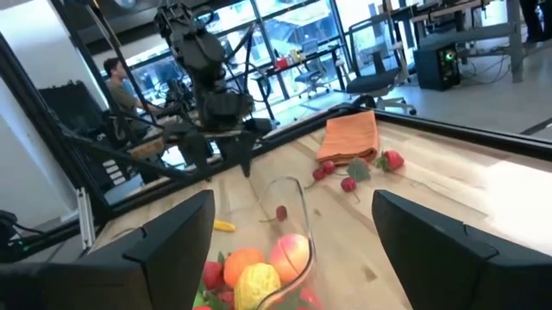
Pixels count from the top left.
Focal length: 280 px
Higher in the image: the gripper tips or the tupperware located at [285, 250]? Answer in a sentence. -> In the image, the gripper tips appear higher than the tupperware located at [285, 250].
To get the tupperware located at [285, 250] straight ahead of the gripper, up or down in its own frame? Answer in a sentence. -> It's down in the gripper's frame.
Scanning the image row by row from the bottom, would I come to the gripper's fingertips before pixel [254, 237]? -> No.
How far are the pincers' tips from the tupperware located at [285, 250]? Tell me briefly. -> 21.5 cm.
